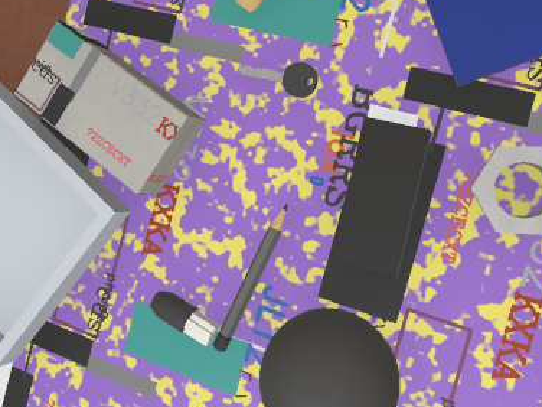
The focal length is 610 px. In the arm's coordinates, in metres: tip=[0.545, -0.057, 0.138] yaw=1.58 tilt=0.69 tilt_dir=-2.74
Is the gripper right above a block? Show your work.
Block: pixel (381, 197)
Where the gripper would land if it went straight down: (395, 198)
Offset right in the image ≈ -0.007 m
Offset up in the image ≈ 0.001 m
Image right, in the arm's axes = (cos(yaw), sin(yaw)) = (cos(1.58), sin(1.58)) = (-0.009, 1.000)
Image up, in the arm's axes = (-sin(yaw), cos(yaw)) = (-1.000, -0.009)
Move = offset right · image right + offset up · image up = -0.007 · (-0.009, 1.000) + 0.001 · (-1.000, -0.009) = (-0.001, -0.007) m
New position = tip + move = (0.545, -0.057) + (-0.001, -0.007) = (0.544, -0.064) m
Length of the move = √((-0.001)² + (-0.007)²) = 0.007 m
Lined up (within 0.02 m)? 0.007 < 0.02, so yes
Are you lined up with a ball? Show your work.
Ball: pixel (329, 381)
Where the gripper would land if it went straight down: (395, 198)
Offset right in the image ≈ -0.025 m
Offset up in the image ≈ -0.073 m
Image right, in the arm's axes = (cos(yaw), sin(yaw)) = (cos(1.58), sin(1.58)) = (-0.009, 1.000)
Image up, in the arm's axes = (-sin(yaw), cos(yaw)) = (-1.000, -0.009)
Move = offset right · image right + offset up · image up = -0.025 · (-0.009, 1.000) + (-0.073) · (-1.000, -0.009) = (0.073, -0.024) m
New position = tip + move = (0.545, -0.057) + (0.073, -0.024) = (0.618, -0.081) m
Length of the move = √(0.073² + (-0.024)²) = 0.077 m
Lined up (within 0.02 m)? 0.077 ≥ 0.02, so no
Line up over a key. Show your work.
Key: pixel (289, 78)
Where the gripper would land if it went straight down: (395, 198)
Offset right in the image ≈ -0.055 m
Offset up in the image ≈ 0.063 m
Image right, in the arm's axes = (cos(yaw), sin(yaw)) = (cos(1.58), sin(1.58)) = (-0.009, 1.000)
Image up, in the arm's axes = (-sin(yaw), cos(yaw)) = (-1.000, -0.009)
Move = offset right · image right + offset up · image up = -0.055 · (-0.009, 1.000) + 0.063 · (-1.000, -0.009) = (-0.063, -0.056) m
New position = tip + move = (0.545, -0.057) + (-0.063, -0.056) = (0.482, -0.113) m
Length of the move = √((-0.063)² + (-0.056)²) = 0.084 m
Lined up before moving (within 0.02 m)? 0.084 ≥ 0.02, so no
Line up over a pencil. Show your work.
Pencil: pixel (250, 282)
Where the gripper would land if it went straight down: (395, 198)
Offset right in the image ≈ -0.077 m
Offset up in the image ≈ -0.043 m
Image right, in the arm's axes = (cos(yaw), sin(yaw)) = (cos(1.58), sin(1.58)) = (-0.009, 1.000)
Image up, in the arm's axes = (-sin(yaw), cos(yaw)) = (-1.000, -0.009)
Move = offset right · image right + offset up · image up = -0.077 · (-0.009, 1.000) + (-0.043) · (-1.000, -0.009) = (0.044, -0.077) m
New position = tip + move = (0.545, -0.057) + (0.044, -0.077) = (0.589, -0.134) m
Length of the move = √(0.044² + (-0.077)²) = 0.089 m
Lined up before moving (within 0.02 m)? 0.089 ≥ 0.02, so no
